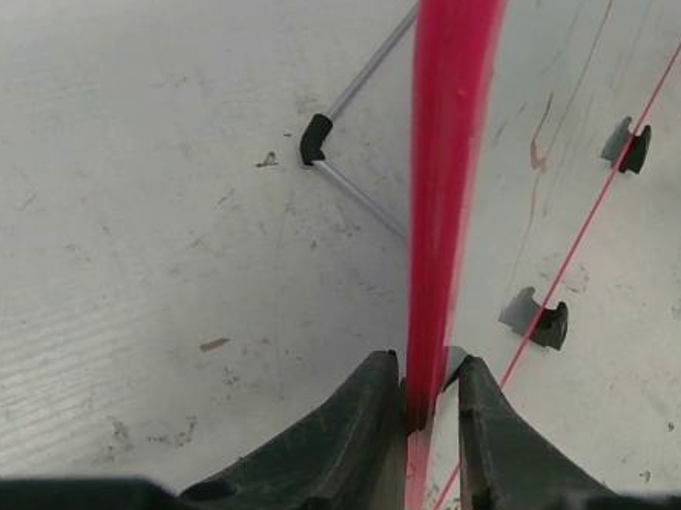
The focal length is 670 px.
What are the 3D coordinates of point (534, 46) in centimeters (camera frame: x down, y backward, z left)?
(-13.2, -41.4, -12.4)

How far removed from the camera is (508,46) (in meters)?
0.41

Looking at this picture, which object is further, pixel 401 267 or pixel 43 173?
pixel 401 267

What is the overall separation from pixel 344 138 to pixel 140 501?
1.051 feet

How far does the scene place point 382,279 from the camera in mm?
334

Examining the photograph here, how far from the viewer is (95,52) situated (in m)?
0.32

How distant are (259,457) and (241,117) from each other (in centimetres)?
26.2

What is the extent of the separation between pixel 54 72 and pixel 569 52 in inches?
11.76

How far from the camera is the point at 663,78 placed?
452mm

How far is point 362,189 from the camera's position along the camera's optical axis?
1.128 feet

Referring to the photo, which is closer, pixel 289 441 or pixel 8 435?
pixel 289 441

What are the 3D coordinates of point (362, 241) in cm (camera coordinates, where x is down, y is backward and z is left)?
(-0.7, -33.6, -1.2)

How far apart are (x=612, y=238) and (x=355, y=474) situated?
14.14 inches

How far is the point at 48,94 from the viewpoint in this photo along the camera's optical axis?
0.30 m

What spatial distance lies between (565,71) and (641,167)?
0.267 ft

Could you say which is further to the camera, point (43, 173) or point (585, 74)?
point (585, 74)

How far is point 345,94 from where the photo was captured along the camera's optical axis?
0.35m

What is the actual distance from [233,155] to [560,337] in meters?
0.20

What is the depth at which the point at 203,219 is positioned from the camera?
12.29 inches

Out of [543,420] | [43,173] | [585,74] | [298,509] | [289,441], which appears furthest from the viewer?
[585,74]

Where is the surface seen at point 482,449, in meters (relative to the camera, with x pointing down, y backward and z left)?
(0.026, -0.087, -0.019)

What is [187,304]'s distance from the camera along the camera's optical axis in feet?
0.98

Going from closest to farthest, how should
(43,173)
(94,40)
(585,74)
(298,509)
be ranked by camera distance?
(298,509) < (43,173) < (94,40) < (585,74)
